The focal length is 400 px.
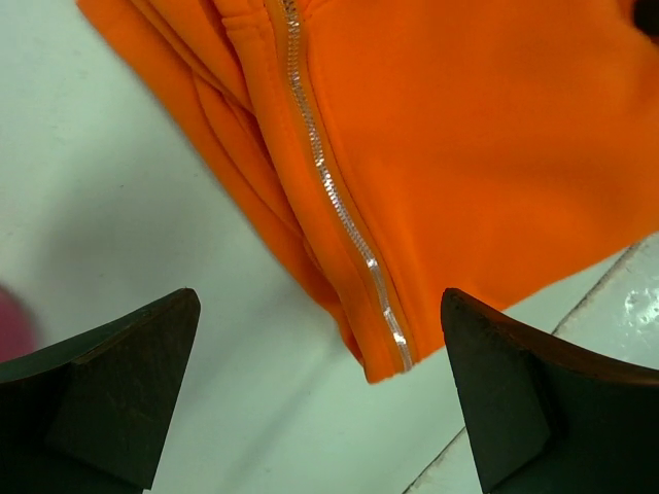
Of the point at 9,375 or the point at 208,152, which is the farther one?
the point at 208,152

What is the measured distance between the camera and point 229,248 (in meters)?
0.24

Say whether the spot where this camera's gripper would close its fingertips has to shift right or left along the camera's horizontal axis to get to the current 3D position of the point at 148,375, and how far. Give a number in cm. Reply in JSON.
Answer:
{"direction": "left", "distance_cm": 4.5}

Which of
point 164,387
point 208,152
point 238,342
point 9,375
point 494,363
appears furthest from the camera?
point 238,342

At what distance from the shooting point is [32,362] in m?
0.08

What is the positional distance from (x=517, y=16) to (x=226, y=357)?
0.27 meters

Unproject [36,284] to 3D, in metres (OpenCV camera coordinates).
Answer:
(-0.166, 0.018, 0.223)

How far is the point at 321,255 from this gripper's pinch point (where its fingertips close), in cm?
6.5

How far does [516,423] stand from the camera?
0.290ft

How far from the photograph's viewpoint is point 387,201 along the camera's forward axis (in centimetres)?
22.0

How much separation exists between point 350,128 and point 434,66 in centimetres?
5.6

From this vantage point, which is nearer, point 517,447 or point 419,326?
point 517,447

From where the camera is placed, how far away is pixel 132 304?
241 mm

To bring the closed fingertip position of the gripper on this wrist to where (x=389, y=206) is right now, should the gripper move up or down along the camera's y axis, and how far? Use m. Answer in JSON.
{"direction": "up", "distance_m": 0.042}

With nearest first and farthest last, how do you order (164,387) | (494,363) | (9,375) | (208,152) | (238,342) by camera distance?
(9,375)
(494,363)
(164,387)
(208,152)
(238,342)

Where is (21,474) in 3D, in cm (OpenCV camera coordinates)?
(-5.4, 3.9, 7.0)

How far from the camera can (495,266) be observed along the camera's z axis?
9.84 inches

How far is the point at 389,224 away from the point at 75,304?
18.7 cm

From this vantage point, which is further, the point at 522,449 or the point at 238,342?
the point at 238,342

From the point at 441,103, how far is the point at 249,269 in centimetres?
14.7

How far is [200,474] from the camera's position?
1.040 feet

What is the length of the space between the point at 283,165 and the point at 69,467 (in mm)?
148

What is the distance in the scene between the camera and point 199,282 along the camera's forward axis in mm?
246

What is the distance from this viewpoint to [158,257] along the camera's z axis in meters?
0.23

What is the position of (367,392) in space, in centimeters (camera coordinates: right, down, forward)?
(2.8, 11.2, 32.2)

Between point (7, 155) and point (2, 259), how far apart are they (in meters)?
0.06

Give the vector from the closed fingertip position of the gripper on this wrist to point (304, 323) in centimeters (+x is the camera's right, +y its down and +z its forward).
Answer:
(-1.3, 3.3, 12.9)
